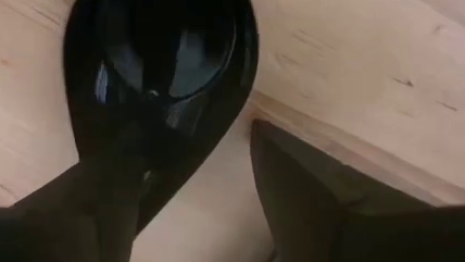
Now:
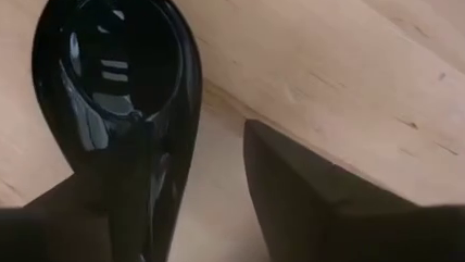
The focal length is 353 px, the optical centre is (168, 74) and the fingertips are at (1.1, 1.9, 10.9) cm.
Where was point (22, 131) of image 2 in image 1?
[5, 127]
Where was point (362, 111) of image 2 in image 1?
[353, 73]
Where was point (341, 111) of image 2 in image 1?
[331, 75]
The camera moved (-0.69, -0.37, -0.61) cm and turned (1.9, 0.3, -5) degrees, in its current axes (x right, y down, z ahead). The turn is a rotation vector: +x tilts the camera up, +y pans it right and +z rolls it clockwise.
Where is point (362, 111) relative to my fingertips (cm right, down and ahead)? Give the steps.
In image 1: (353, 73)
Lens distortion: small
With the camera's turn undone = (353, 73) rotated by (-1.9, -0.3, 5) degrees = (350, 101)
Shift in x = 350 - 362 = -12 px
Pixels from centre = 350 - 168 = 182 px
Depth = (focal length × move right - pixels from centre × move ahead) / shift = (353 × (-0.69) - 182 × (-0.61)) / (-12) = (-243.57 - (-111.02)) / (-12) = -132.55 / (-12) = 11.0 cm
Right of the camera = (x - centre x) × depth / focal length = (362 - 168) × 11.0 / 353 = 6.0 cm
Down from the camera = (y - centre y) × depth / focal length = (111 - 74) × 11.0 / 353 = 1.2 cm
From the fingertips = (right, down, depth) - fingertips = (6.0, 1.2, 11.0) - (1.1, 1.9, 10.9) = (4.9, -0.7, 0.1) cm
Would the fingertips close on that exact spot? no
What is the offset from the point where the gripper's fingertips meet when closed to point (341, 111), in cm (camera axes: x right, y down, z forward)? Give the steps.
In image 1: (331, 75)
Lens distortion: small
With the camera's turn undone = (331, 75) rotated by (-1.9, -0.3, 5) degrees = (328, 101)
Shift in x = 328 - 341 = -13 px
Pixels from centre = 328 - 168 = 160 px
Depth = (focal length × move right - pixels from centre × move ahead) / shift = (353 × (-0.69) - 160 × (-0.61)) / (-13) = (-243.57 - (-97.6)) / (-13) = -145.97 / (-13) = 11.2 cm
Right of the camera = (x - centre x) × depth / focal length = (341 - 168) × 11.2 / 353 = 5.5 cm
Down from the camera = (y - centre y) × depth / focal length = (111 - 74) × 11.2 / 353 = 1.2 cm
From the fingertips = (right, down, depth) - fingertips = (5.5, 1.2, 11.2) - (1.1, 1.9, 10.9) = (4.4, -0.7, 0.3) cm
Would the fingertips close on that exact spot? maybe
